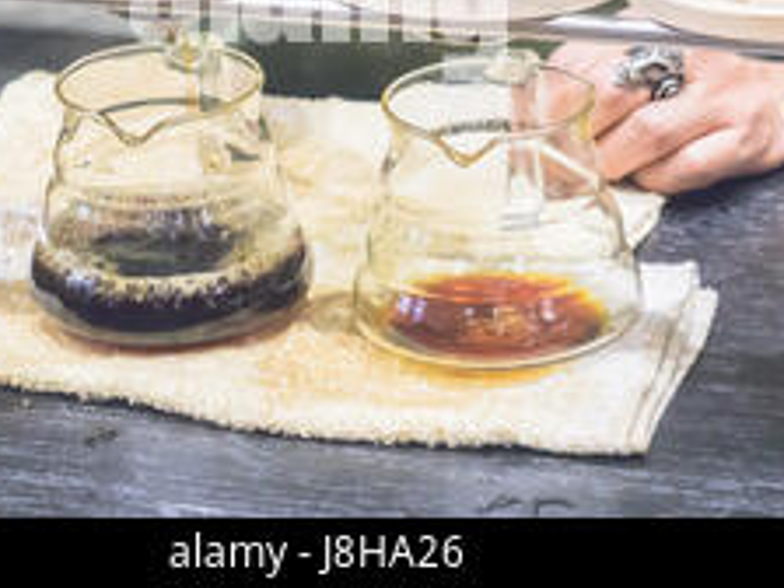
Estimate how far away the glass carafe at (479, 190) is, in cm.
128.8
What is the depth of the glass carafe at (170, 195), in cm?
130.4
